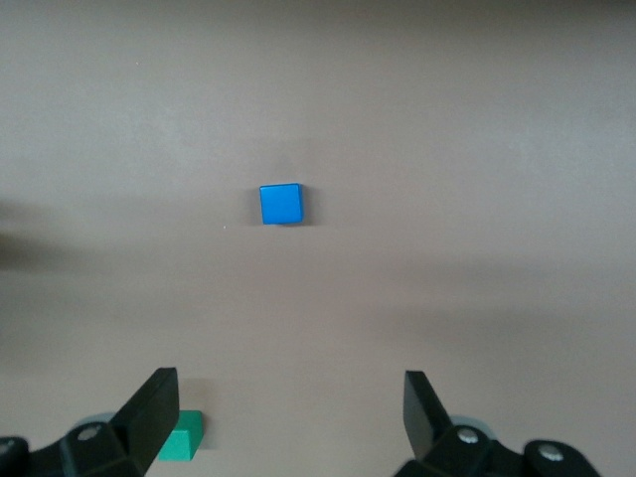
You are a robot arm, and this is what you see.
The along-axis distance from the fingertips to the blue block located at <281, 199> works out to 336 mm.
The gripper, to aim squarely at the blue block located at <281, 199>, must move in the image up.
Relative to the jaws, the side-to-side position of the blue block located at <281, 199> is 35 mm left.
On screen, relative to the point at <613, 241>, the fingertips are lower.
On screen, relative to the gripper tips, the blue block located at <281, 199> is higher.
